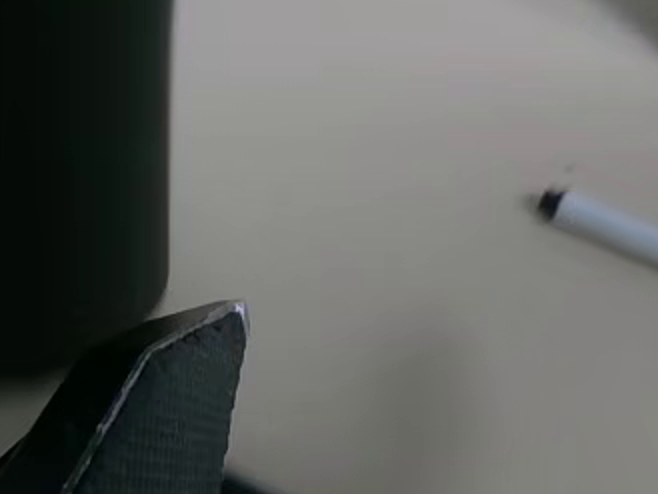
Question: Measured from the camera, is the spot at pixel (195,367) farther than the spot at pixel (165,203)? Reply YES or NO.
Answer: NO

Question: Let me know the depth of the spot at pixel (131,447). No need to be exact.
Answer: Approx. 70 millimeters

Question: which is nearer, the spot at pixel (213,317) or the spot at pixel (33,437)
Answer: The spot at pixel (33,437)

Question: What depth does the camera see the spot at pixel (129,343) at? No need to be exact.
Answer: Approx. 80 millimeters

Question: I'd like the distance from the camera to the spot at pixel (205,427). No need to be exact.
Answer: Approx. 89 millimeters

